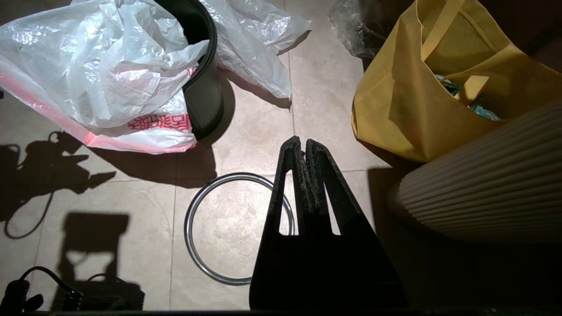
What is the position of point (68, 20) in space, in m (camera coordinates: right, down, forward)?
(-0.334, -0.220, 0.440)

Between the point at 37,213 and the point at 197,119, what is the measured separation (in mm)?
454

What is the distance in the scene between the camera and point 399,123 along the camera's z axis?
2.055 ft

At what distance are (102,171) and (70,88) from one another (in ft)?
1.114

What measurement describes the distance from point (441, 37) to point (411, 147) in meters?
0.237

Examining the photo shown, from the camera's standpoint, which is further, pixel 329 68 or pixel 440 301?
pixel 329 68

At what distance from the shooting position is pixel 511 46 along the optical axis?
16.76 inches

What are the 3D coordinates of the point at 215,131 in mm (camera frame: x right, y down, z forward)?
(-173, -77, 741)

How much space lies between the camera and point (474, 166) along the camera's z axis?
409mm

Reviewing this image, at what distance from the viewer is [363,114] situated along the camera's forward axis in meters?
0.712

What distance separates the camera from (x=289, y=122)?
0.757 metres

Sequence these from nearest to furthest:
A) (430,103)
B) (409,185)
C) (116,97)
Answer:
(116,97) < (430,103) < (409,185)

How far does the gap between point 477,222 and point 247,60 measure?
57.4cm

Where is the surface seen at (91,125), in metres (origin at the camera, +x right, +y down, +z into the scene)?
(-0.286, -0.053, 0.424)

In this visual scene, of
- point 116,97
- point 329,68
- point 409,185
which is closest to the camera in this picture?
point 116,97

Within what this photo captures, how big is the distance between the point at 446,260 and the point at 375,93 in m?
0.428

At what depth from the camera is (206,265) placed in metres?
0.640

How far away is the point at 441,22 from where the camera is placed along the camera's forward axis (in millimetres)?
475

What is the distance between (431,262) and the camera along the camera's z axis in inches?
25.90

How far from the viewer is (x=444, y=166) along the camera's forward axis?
490 millimetres

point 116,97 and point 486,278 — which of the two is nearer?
point 116,97

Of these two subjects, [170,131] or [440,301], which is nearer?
[170,131]

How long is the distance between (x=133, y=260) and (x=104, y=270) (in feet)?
0.214
